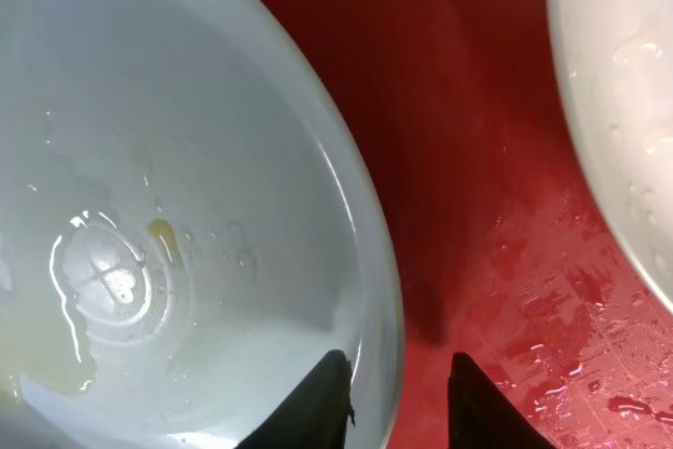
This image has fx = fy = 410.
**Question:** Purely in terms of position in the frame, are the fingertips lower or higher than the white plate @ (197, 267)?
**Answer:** lower

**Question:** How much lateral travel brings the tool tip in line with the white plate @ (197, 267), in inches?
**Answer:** 2.2 to the left

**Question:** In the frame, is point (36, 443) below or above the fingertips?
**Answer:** below

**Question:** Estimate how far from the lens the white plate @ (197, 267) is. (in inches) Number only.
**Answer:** 4.5

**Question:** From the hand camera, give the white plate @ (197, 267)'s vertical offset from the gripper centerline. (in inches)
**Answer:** 0.5 up

